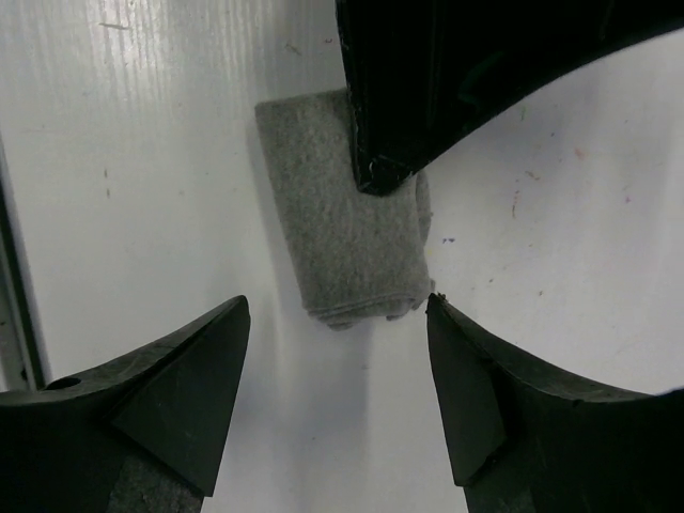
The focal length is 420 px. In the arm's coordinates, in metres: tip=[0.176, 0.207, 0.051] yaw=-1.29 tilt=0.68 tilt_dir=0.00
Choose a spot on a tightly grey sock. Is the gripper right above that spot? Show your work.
Tightly grey sock: at (355, 243)
Spot straight below the gripper: (334, 303)
Offset right in the picture ≈ 0.008 m
Offset up in the picture ≈ 0.022 m
Picture right, in the arm's axes = (cos(yaw), sin(yaw)) = (cos(-1.29), sin(-1.29)) = (0.277, -0.961)
Picture up, in the arm's axes = (-sin(yaw), cos(yaw)) = (0.961, 0.277)
Move = offset right × picture right + offset up × picture up = 0.008 × (0.277, -0.961) + 0.022 × (0.961, 0.277) = (0.023, -0.002) m
New position = tip + move = (0.176, 0.207) + (0.023, -0.002) = (0.199, 0.205) m
Length of the move = √(0.023² + (-0.002)²) = 0.023 m
Lined up (within 0.02 m)? 0.023 ≥ 0.02, so no
